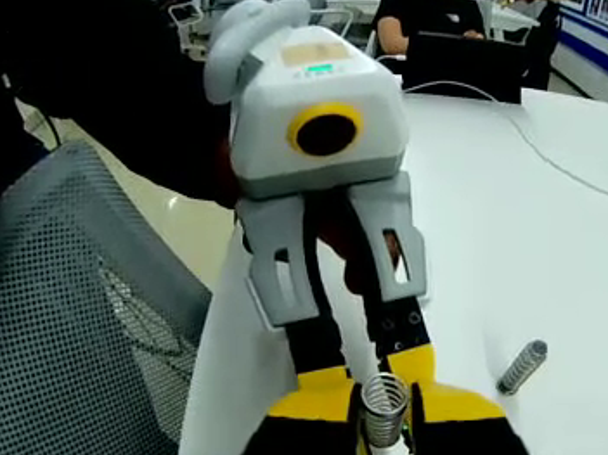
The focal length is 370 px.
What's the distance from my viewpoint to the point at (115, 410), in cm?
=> 20.1cm
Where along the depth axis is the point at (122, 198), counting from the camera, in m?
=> 0.237m
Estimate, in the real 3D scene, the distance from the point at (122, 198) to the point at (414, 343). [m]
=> 0.211m
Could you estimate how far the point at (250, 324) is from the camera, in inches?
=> 10.8in
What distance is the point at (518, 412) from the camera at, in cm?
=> 19.2cm
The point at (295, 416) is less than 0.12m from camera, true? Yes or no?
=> yes
